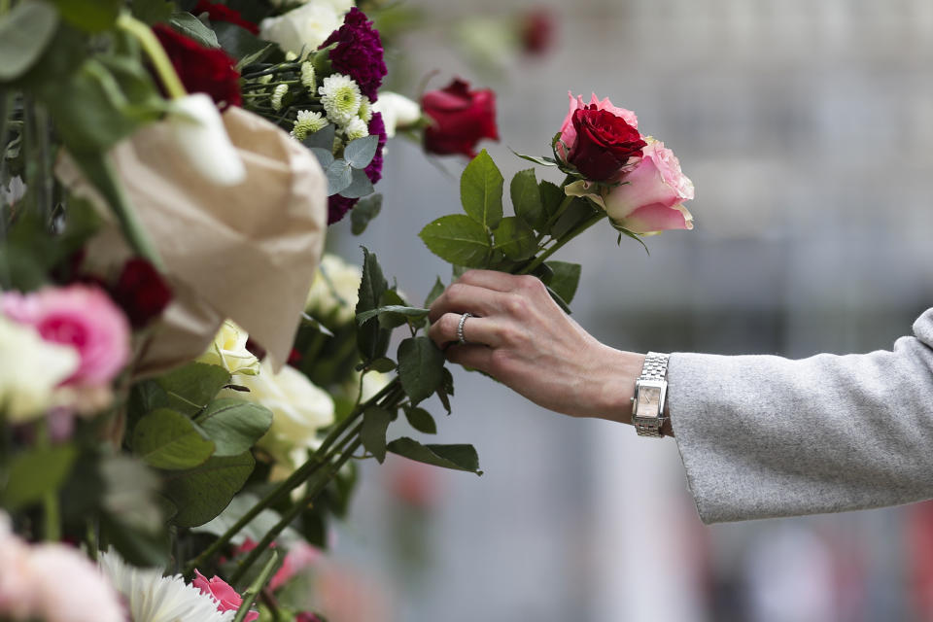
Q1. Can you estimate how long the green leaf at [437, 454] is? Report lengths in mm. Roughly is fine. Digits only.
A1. 54

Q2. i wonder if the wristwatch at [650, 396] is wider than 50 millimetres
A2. nope

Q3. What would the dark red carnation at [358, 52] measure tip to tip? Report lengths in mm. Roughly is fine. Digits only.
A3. 52

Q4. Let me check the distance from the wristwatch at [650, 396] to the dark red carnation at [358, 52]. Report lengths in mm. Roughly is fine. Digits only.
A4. 284

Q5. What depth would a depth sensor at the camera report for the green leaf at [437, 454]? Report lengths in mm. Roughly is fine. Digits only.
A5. 929

